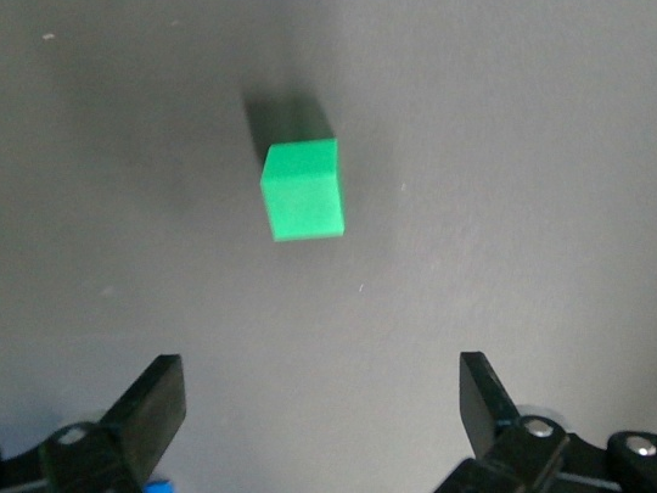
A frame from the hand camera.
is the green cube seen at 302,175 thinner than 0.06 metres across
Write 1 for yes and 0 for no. 1
